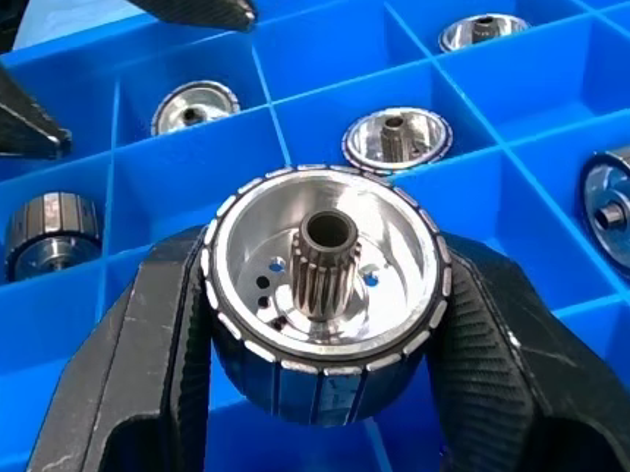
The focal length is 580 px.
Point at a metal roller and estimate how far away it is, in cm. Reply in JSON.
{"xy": [325, 264], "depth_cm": 7.6}
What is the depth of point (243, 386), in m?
0.082
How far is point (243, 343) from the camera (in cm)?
7.3
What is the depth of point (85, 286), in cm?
14.5
